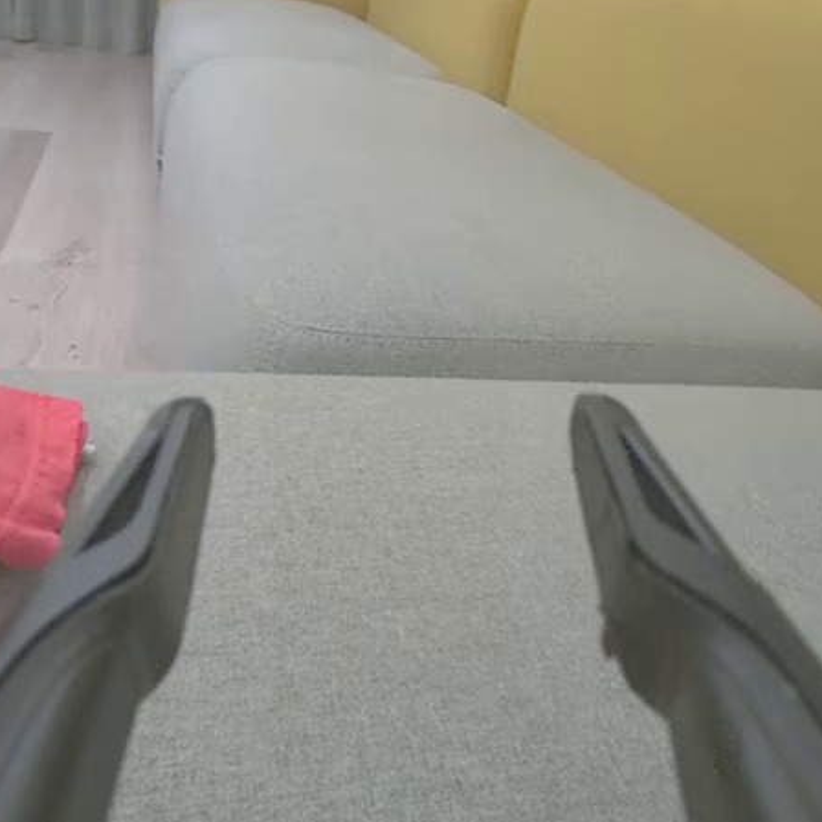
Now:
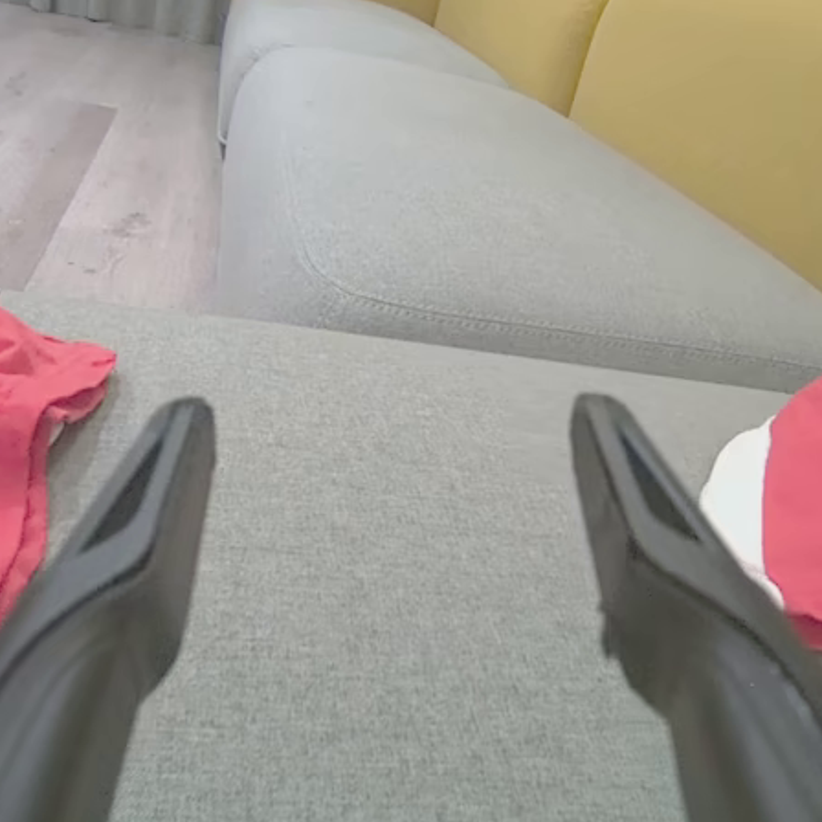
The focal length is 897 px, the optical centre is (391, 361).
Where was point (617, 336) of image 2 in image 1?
[563, 340]
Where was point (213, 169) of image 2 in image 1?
[154, 187]
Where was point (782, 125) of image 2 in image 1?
[716, 100]
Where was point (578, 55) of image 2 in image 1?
[510, 41]
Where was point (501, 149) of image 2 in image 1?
[436, 150]
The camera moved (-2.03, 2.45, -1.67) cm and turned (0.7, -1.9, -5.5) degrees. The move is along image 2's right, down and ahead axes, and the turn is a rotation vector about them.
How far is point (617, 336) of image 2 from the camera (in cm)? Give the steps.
Match in image 1: (563, 340)
Lens distortion: small
Without the rotation = (563, 340) rotated by (-0.7, 1.9, 5.5) degrees = (595, 369)
Shift in y = 369 - 336 = 33 px
Pixels from centre = 369 - 361 = 8 px
Depth = (focal length * move down - pixels from centre * move ahead) / shift = (897 * 2.45 - 8 * (-1.67)) / 33 = (2197.65 - (-13.36)) / 33 = 2211.01 / 33 = 67.0 cm
